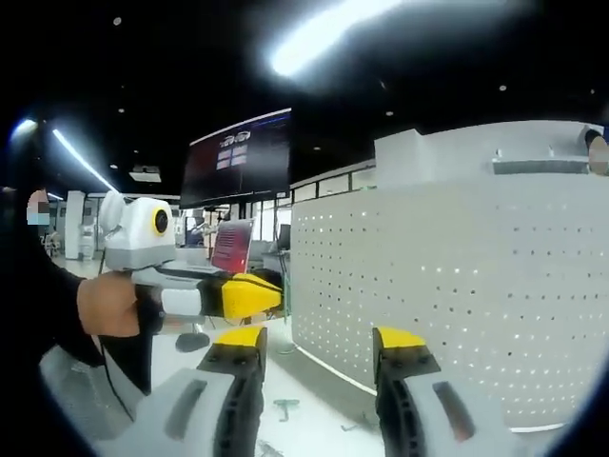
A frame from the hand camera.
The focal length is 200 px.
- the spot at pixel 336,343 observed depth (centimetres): 36.2
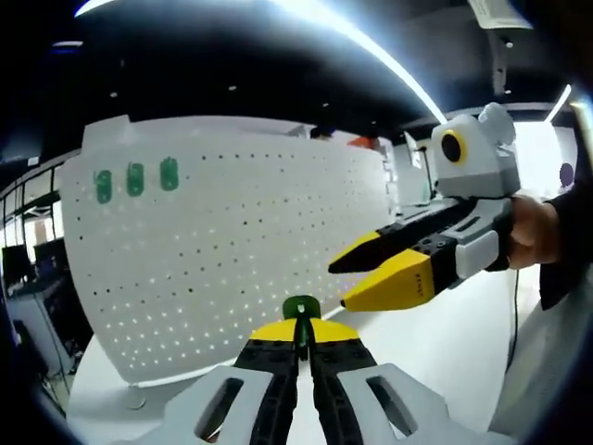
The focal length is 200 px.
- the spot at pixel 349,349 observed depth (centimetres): 7.0
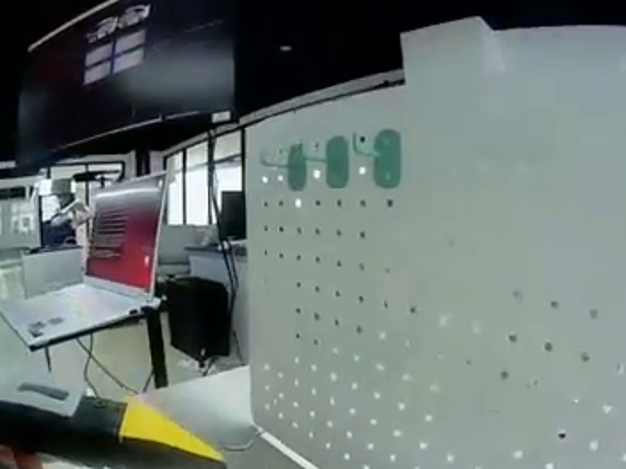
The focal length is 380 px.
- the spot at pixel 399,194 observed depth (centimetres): 27.2
